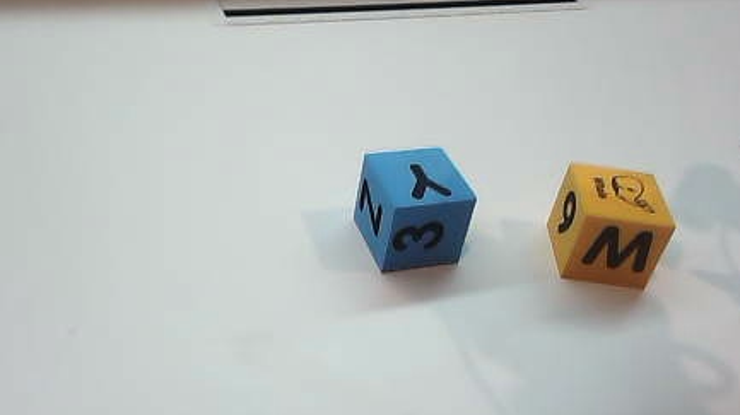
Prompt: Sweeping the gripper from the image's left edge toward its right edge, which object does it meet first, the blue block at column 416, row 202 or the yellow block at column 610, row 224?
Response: the blue block

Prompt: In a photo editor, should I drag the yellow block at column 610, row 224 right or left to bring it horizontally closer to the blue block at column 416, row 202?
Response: left

